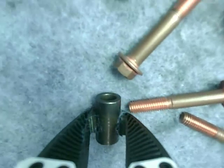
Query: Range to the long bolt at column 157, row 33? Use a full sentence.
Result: Seen from the camera, the long bolt at column 157, row 33 lies at a depth of 92 mm.
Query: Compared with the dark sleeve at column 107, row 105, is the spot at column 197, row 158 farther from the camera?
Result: Yes.
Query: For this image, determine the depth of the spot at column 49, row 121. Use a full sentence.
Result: Judging by eye, the spot at column 49, row 121 is 123 mm from the camera.
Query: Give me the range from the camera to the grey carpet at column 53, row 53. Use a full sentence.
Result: The camera is separated from the grey carpet at column 53, row 53 by 105 mm.
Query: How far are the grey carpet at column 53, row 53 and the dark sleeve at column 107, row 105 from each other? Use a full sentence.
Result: The segment joining the grey carpet at column 53, row 53 and the dark sleeve at column 107, row 105 has a length of 50 mm.
